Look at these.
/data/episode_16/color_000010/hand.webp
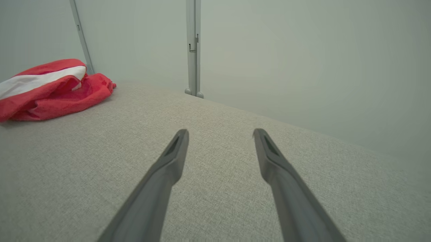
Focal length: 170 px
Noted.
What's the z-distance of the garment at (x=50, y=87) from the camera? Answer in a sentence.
The image puts the garment at (x=50, y=87) at a depth of 0.292 m.
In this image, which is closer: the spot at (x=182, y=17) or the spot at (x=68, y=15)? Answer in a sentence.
The spot at (x=182, y=17) and the spot at (x=68, y=15) differ in depth, and the closer of them is the spot at (x=182, y=17).
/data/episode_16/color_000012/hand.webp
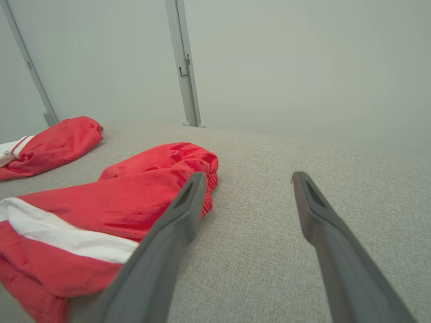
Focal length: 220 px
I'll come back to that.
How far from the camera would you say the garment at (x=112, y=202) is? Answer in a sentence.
The image puts the garment at (x=112, y=202) at a depth of 0.208 m.
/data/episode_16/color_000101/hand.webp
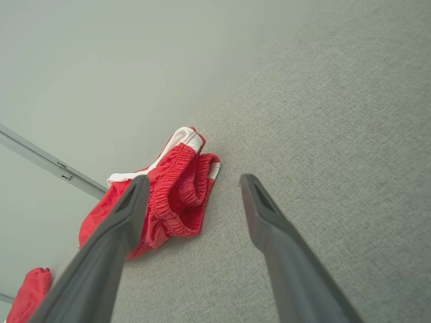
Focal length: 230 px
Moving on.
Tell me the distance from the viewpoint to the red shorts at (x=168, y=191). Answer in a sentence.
The red shorts at (x=168, y=191) appear at a camera distance of 0.209 m.
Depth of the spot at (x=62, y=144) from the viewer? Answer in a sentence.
Along the camera's viewing axis, the spot at (x=62, y=144) is 0.729 m out.
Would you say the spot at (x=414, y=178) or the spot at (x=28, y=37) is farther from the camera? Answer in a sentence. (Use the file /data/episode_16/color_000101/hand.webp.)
Depth comparison of the spot at (x=414, y=178) and the spot at (x=28, y=37): the farther is the spot at (x=28, y=37).
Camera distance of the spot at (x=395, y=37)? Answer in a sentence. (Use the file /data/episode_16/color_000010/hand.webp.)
Relative to the camera, the spot at (x=395, y=37) sits at a depth of 0.383 m.
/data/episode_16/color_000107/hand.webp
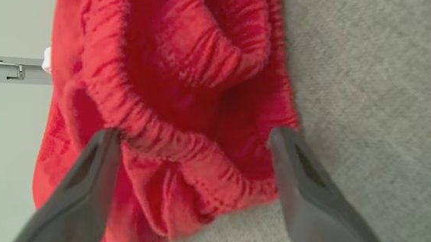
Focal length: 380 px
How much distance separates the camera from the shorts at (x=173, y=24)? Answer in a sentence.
The camera is separated from the shorts at (x=173, y=24) by 0.103 m.
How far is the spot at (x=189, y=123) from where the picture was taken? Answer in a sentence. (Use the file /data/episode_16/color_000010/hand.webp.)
Measured from the camera, the spot at (x=189, y=123) is 0.304 m away.
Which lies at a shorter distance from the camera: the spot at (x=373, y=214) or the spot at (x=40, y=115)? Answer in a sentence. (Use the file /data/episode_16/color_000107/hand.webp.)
The spot at (x=373, y=214) and the spot at (x=40, y=115) differ in depth, and the closer of them is the spot at (x=373, y=214).
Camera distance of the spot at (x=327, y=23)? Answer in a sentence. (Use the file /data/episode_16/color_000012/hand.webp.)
In camera coordinates, the spot at (x=327, y=23) has a depth of 0.518 m.
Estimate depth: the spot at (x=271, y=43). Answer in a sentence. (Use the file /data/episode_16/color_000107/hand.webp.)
The distance from the camera to the spot at (x=271, y=43) is 0.113 m.
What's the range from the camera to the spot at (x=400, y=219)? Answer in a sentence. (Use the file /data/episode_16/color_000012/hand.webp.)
The camera sees the spot at (x=400, y=219) at a depth of 0.212 m.
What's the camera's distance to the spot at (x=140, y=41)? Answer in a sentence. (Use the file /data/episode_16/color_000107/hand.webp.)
Seen from the camera, the spot at (x=140, y=41) lies at a depth of 0.103 m.
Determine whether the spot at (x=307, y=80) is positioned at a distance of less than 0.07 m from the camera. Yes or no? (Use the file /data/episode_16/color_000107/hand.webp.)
No.
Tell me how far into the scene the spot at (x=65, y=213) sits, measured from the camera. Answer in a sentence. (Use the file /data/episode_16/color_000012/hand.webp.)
The spot at (x=65, y=213) lies at roughly 0.210 m from the camera.
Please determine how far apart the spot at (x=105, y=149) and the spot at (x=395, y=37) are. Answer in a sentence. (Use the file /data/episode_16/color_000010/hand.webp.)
The actual distance between the spot at (x=105, y=149) and the spot at (x=395, y=37) is close to 0.666 m.
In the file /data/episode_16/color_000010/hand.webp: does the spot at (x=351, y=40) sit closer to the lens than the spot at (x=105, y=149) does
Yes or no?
No.
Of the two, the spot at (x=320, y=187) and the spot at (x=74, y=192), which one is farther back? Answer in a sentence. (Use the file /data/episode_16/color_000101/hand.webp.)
Of the spot at (x=320, y=187) and the spot at (x=74, y=192), the one farther from the camera is the spot at (x=74, y=192).
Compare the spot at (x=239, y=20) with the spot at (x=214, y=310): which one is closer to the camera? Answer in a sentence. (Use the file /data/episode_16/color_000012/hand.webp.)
Of the spot at (x=239, y=20) and the spot at (x=214, y=310), the shallower in depth is the spot at (x=214, y=310).
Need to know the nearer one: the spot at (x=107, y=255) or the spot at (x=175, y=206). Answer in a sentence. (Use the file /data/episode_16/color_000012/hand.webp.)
From the camera's viewpoint, the closer of the spot at (x=107, y=255) and the spot at (x=175, y=206) is the spot at (x=175, y=206).
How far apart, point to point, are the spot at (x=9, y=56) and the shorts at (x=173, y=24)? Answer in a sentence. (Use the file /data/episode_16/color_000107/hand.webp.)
As the crow flies, the spot at (x=9, y=56) to the shorts at (x=173, y=24) is 0.744 m.
